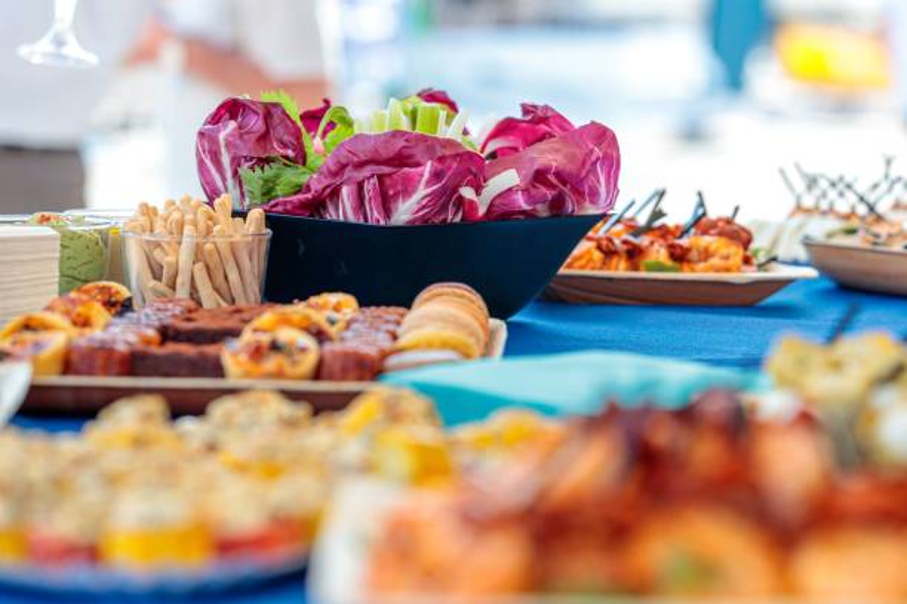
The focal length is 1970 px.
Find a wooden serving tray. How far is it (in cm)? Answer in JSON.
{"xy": [196, 390], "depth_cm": 104.4}
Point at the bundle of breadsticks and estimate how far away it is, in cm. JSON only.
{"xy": [196, 252], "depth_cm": 124.6}
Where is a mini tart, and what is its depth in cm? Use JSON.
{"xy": [154, 532], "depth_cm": 81.3}
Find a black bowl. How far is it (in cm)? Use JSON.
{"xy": [420, 259], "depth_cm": 131.0}
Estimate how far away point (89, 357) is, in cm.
106.6
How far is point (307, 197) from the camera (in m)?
1.33
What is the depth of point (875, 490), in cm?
80.4
